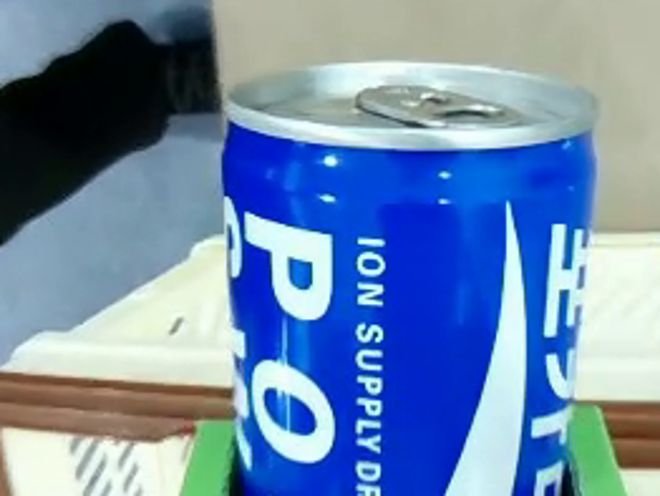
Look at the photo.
Give me the depth of the blue can at pixel (406, 356). 4.3 inches
Give me the depth of the point at (371, 388). 4.3 inches
Give me the depth of the point at (552, 18). 15.2 inches
